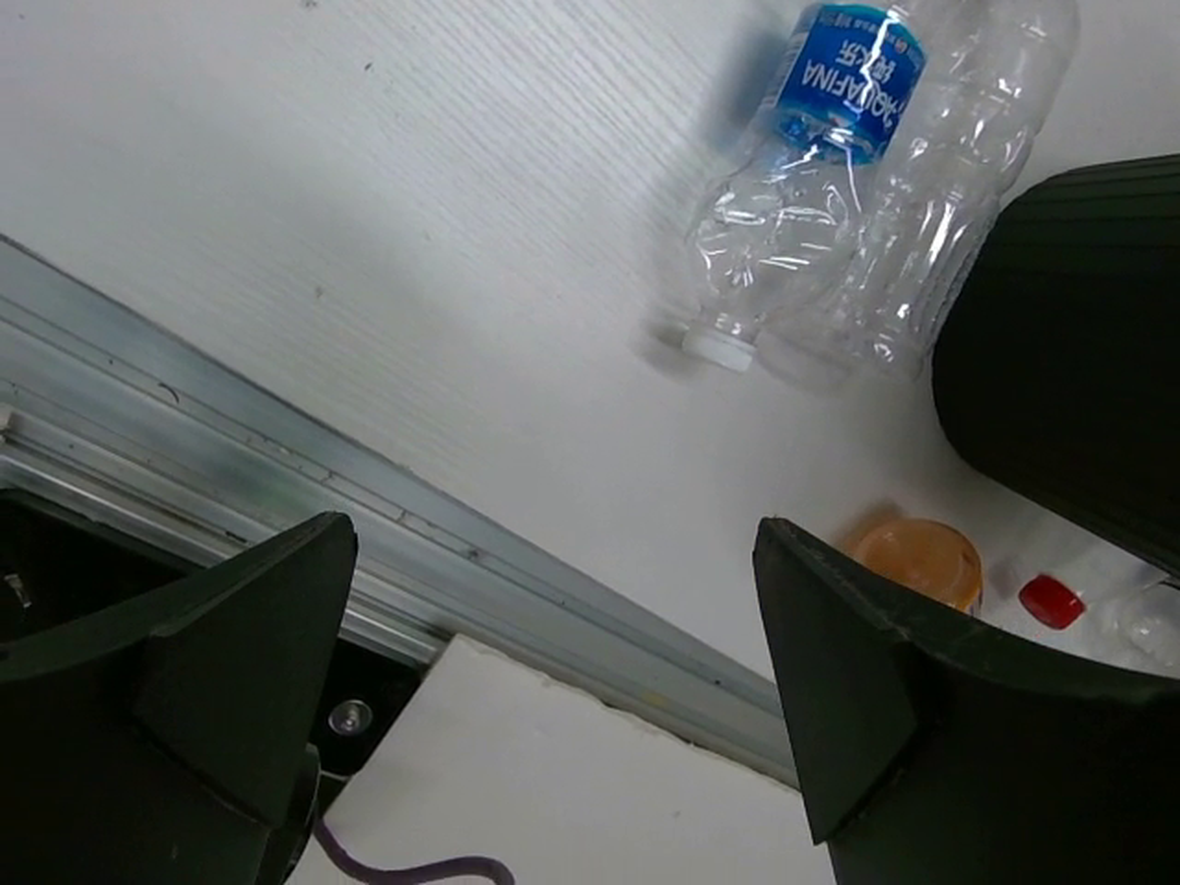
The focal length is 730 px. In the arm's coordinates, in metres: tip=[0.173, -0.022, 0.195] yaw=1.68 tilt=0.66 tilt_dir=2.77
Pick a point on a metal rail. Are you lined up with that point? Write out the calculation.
Metal rail: pixel (369, 498)
Where the gripper would land if lowered vertically: (427, 367)
Gap right in the picture ≈ -0.030 m
Gap up in the picture ≈ -0.059 m
Picture right, in the arm's axes = (cos(yaw), sin(yaw)) = (cos(1.68), sin(1.68)) = (-0.109, 0.994)
Picture up, in the arm's axes = (-sin(yaw), cos(yaw)) = (-0.994, -0.109)
Move = gap right × picture right + gap up × picture up = -0.030 × (-0.109, 0.994) + (-0.059) × (-0.994, -0.109) = (0.062, -0.023) m
Target = tip + move = (0.173, -0.022) + (0.062, -0.023) = (0.235, -0.045) m
Length of the move = √(0.062² + (-0.023)²) = 0.066 m
Lined up (within 0.02 m)? 0.066 ≥ 0.02, so no
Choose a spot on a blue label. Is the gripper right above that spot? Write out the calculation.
Blue label: pixel (849, 78)
Where the gripper would land if lowered vertically: (427, 367)
Gap right in the picture ≈ 0.157 m
Gap up in the picture ≈ 0.113 m
Picture right, in the arm's axes = (cos(yaw), sin(yaw)) = (cos(1.68), sin(1.68)) = (-0.109, 0.994)
Picture up, in the arm's axes = (-sin(yaw), cos(yaw)) = (-0.994, -0.109)
Move = gap right × picture right + gap up × picture up = 0.157 × (-0.109, 0.994) + 0.113 × (-0.994, -0.109) = (-0.129, 0.144) m
Target = tip + move = (0.173, -0.022) + (-0.129, 0.144) = (0.044, 0.122) m
Length of the move = √((-0.129)² + 0.144²) = 0.193 m
Lined up (within 0.02 m)? 0.193 ≥ 0.02, so no
